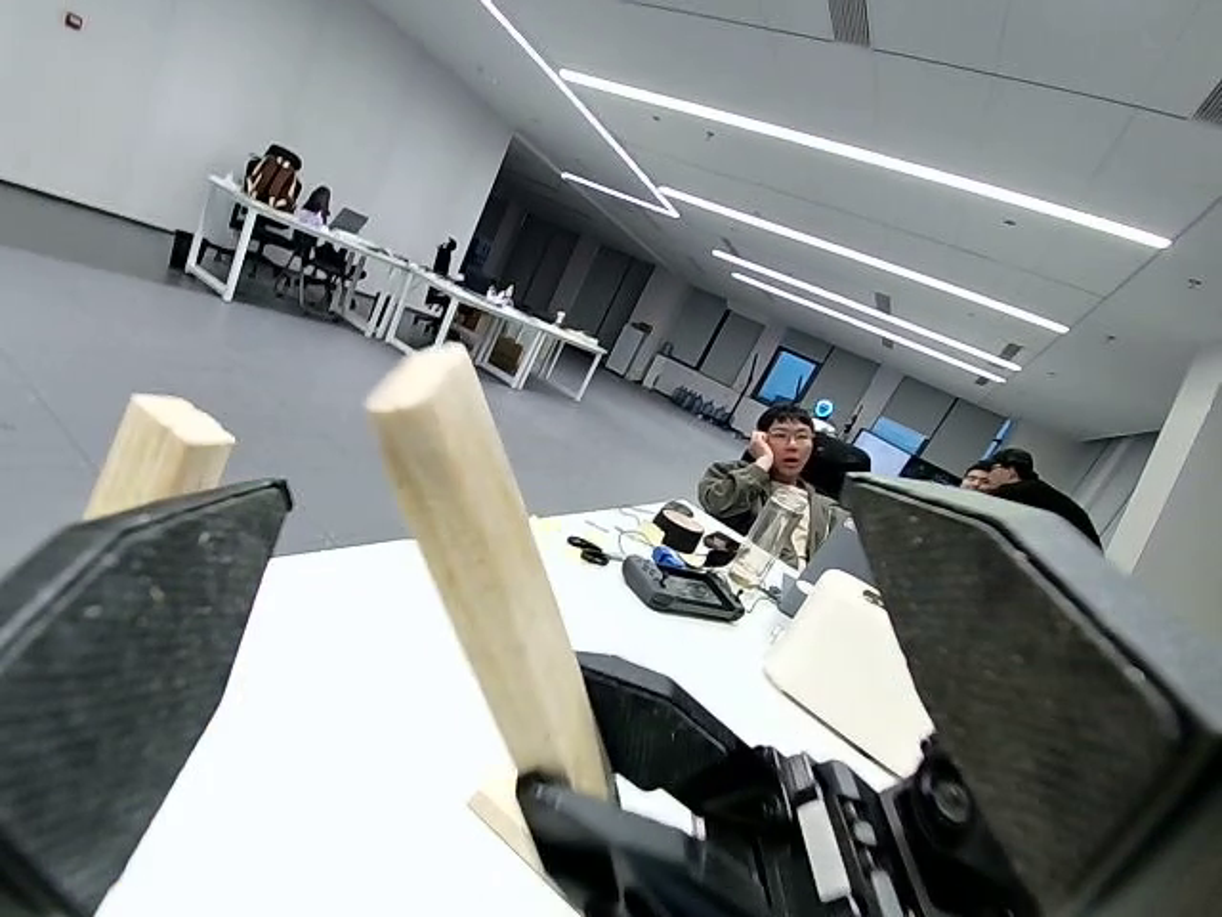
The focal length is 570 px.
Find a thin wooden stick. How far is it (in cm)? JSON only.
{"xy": [455, 488], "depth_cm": 12.4}
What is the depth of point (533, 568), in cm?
15.1
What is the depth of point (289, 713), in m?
0.40
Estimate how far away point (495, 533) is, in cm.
13.4
